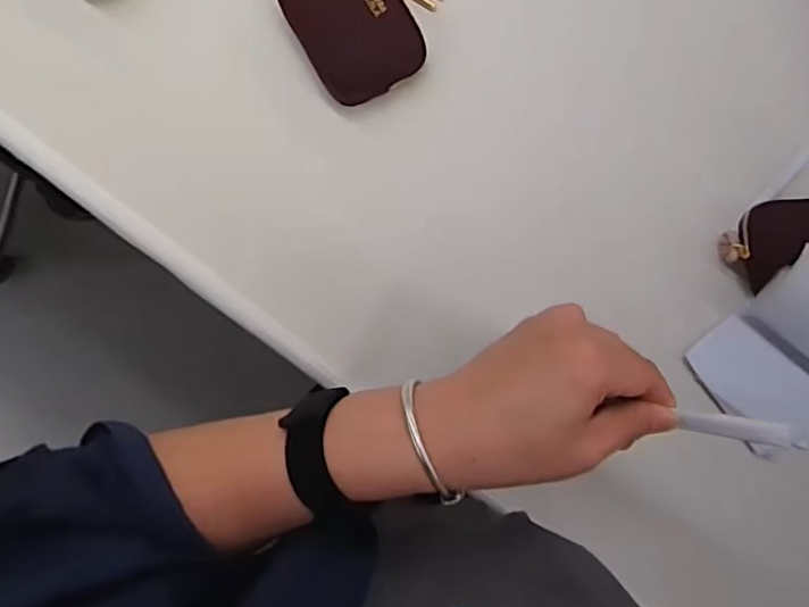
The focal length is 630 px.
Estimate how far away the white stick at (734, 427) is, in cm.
32.7
